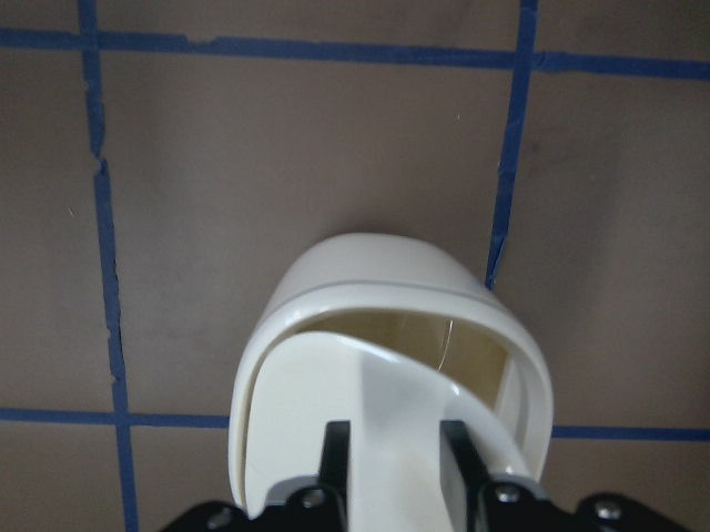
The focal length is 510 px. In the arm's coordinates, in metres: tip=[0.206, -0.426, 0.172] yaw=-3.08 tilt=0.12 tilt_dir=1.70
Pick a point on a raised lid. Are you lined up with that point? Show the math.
Raised lid: pixel (382, 389)
Where the gripper would land: (393, 433)
Gap right in the picture ~ -0.004 m
Gap up in the picture ~ 0.014 m
Picture right, in the arm's axes = (cos(yaw), sin(yaw)) = (cos(-3.08), sin(-3.08)) = (-0.998, -0.062)
Picture up, in the arm's axes = (-sin(yaw), cos(yaw)) = (0.062, -0.998)
Move = gap right * picture right + gap up * picture up = -0.004 * (-0.998, -0.062) + 0.014 * (0.062, -0.998) = (0.005, -0.014) m
New position = tip + move = (0.206, -0.426) + (0.005, -0.014) = (0.211, -0.440) m
Length of the move = sqrt(0.005**2 + (-0.014)**2) = 0.015 m
Lined up (within 0.02 m)? 0.015 < 0.02, so yes
